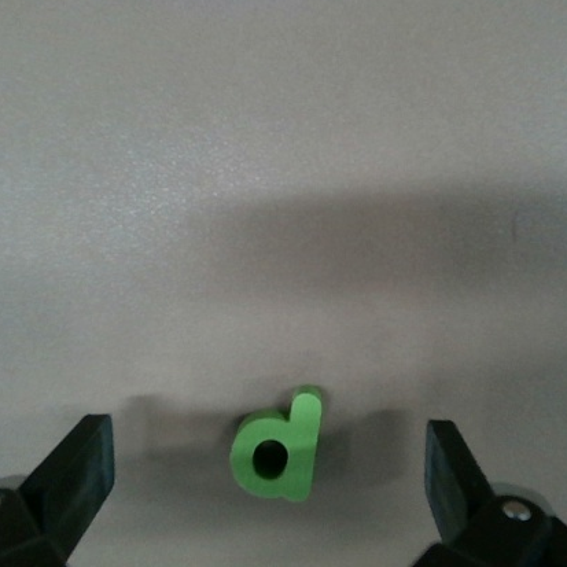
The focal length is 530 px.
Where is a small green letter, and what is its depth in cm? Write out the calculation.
Pixel: (273, 446)
Endpoints: (236, 434), (316, 446)
Span in pixels = √((316 - 236)² + (446 - 434)²) = 81 px
True span ≈ 2.3 cm
Distance = focal length · true span / span in pixels = 530 · 2.3 / 81 = 15.0 cm
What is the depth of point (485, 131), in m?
0.152
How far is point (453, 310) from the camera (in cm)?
15.5
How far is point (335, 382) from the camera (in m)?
0.158
